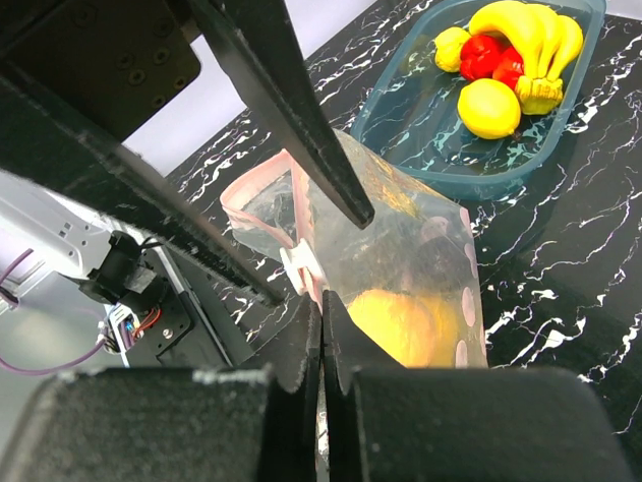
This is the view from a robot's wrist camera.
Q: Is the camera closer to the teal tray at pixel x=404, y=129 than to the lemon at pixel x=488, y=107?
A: no
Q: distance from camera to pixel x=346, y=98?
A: 706 millimeters
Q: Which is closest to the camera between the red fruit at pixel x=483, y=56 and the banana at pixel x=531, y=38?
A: the banana
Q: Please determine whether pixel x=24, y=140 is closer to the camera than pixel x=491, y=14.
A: yes
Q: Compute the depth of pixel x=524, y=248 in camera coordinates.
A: 444 millimeters
